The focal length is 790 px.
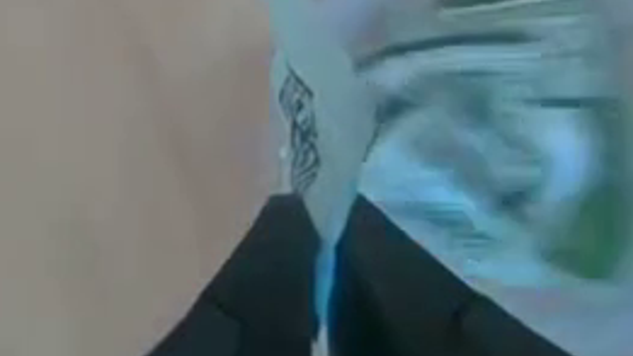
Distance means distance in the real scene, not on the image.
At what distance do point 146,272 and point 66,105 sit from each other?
2.41 inches

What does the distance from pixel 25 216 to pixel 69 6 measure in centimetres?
7.3

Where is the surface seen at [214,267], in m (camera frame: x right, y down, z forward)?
(-0.033, 0.028, 0.254)

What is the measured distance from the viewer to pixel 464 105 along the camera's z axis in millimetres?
206

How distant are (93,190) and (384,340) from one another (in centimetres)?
20.4

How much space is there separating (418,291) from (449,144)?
136 millimetres

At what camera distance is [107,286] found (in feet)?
0.854

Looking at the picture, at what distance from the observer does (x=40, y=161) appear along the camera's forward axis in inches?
10.17

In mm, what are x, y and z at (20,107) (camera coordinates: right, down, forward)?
(-101, -24, 257)

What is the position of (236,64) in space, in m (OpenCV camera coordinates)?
(-0.025, -0.036, 0.243)

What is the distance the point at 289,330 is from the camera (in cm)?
6.6

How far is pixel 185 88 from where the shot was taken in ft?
0.810

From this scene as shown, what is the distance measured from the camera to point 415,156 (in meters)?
0.209

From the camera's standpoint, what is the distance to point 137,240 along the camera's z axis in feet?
0.842

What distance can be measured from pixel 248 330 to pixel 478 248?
0.149 metres

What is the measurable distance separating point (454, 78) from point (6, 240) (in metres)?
0.161

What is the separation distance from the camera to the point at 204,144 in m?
0.249

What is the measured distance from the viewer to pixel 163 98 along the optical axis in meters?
0.249
